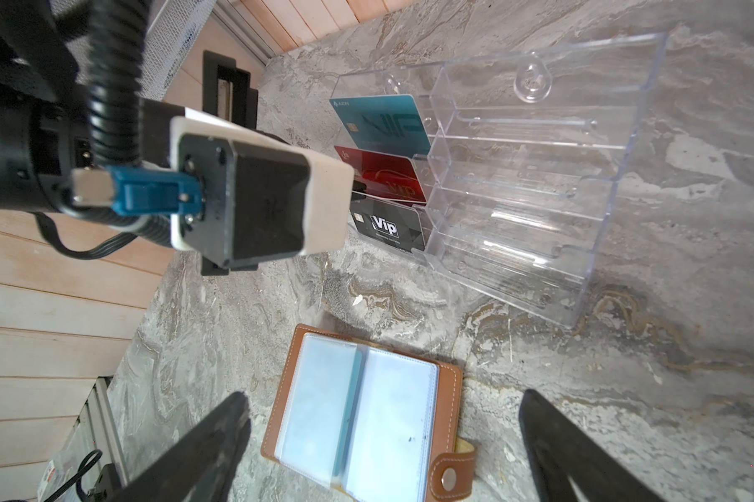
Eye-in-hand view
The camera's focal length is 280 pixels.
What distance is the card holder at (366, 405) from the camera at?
217 millimeters.

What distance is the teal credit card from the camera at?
209 millimeters.

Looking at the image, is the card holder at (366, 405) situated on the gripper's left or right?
Left.

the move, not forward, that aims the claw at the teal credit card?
Right by 3 millimeters and up by 71 millimeters.

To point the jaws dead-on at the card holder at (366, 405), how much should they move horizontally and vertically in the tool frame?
Left by 11 millimeters and down by 113 millimeters.

